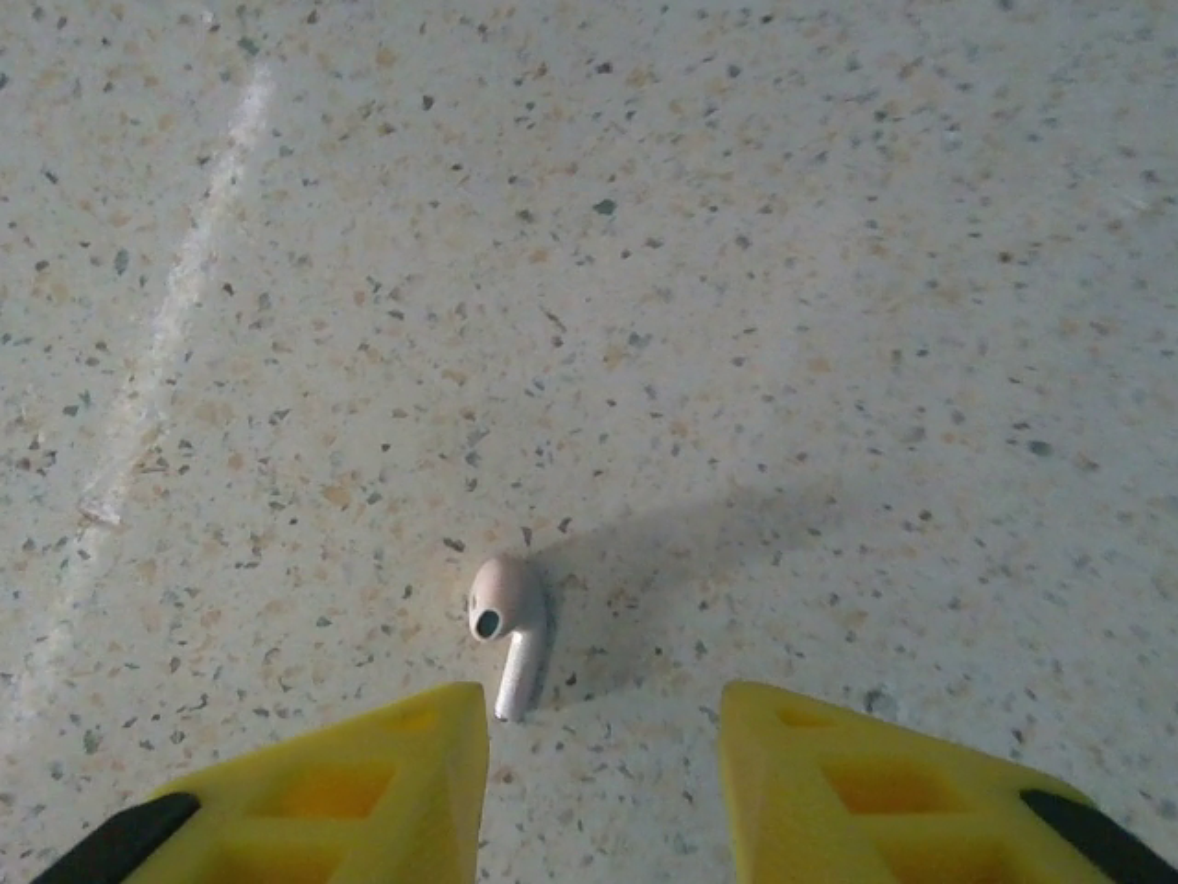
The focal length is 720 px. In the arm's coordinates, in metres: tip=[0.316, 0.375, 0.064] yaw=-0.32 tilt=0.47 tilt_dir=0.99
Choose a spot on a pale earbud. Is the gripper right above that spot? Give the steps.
Pale earbud: at (507, 623)
Spot straight below the gripper: (567, 622)
Error right in the picture: about -0.012 m
Error up in the picture: about 0.004 m
Picture right, in the arm's axes = (cos(yaw), sin(yaw)) = (cos(-0.32), sin(-0.32)) = (0.949, -0.315)
Picture up, in the arm's axes = (-sin(yaw), cos(yaw)) = (0.315, 0.949)
Move = error right * picture right + error up * picture up = -0.012 * (0.949, -0.315) + 0.004 * (0.315, 0.949) = (-0.010, 0.008) m
Goal = tip + move = (0.316, 0.375) + (-0.010, 0.008) = (0.306, 0.383) m
Distance to move = sqrt((-0.010)^2 + 0.008^2) = 0.013 m
Lined up (within 0.02 m)? 0.013 < 0.02, so yes
